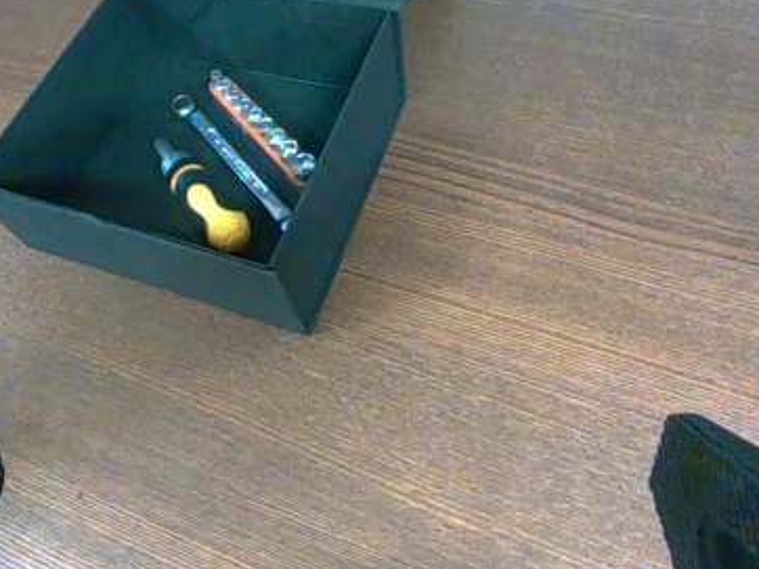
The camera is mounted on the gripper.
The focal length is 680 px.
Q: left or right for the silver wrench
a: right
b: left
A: b
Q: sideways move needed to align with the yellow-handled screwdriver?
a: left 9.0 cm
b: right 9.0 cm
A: a
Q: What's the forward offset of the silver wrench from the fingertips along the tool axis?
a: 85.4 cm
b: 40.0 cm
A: b
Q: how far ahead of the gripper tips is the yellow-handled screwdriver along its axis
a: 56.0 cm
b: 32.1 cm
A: b
